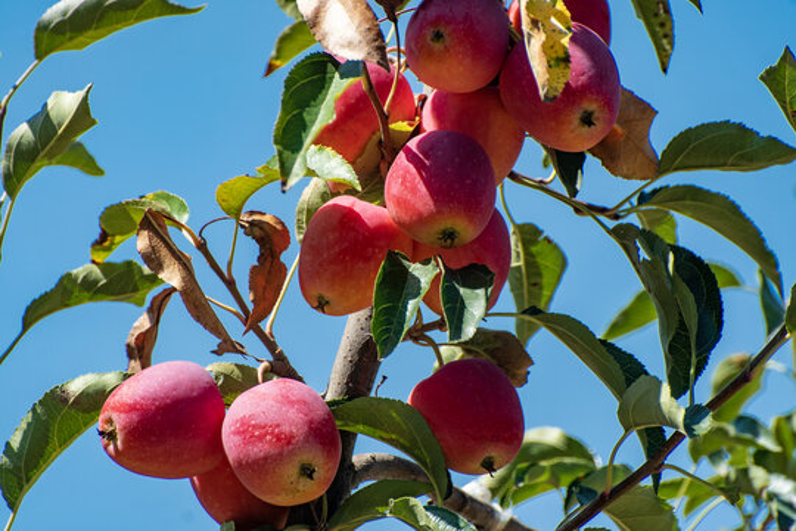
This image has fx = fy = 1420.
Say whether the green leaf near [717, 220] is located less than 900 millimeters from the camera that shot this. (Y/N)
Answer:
Y
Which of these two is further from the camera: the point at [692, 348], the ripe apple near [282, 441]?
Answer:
point at [692, 348]
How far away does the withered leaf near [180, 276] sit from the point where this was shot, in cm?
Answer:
57.2
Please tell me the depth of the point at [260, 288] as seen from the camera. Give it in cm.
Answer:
57.2
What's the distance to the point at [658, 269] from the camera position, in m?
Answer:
0.590
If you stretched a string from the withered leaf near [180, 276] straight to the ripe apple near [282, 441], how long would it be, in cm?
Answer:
8.8
